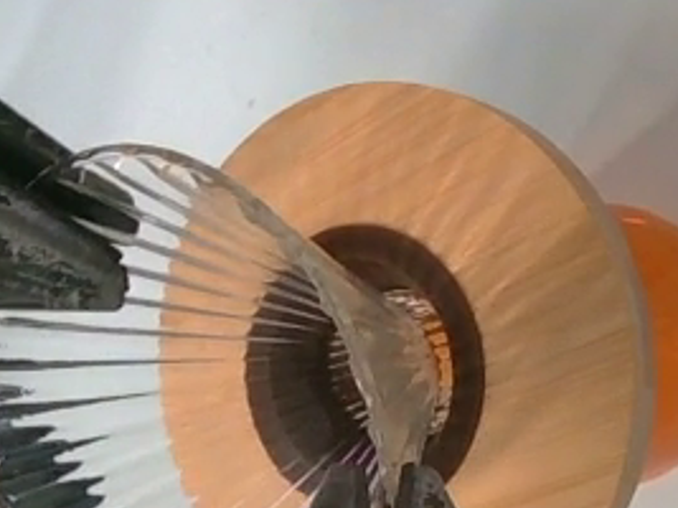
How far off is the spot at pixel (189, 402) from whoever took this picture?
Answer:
23.2 centimetres
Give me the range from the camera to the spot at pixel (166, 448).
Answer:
23.4 centimetres
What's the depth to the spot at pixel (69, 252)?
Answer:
16.9 centimetres
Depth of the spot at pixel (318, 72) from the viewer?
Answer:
40.2 centimetres
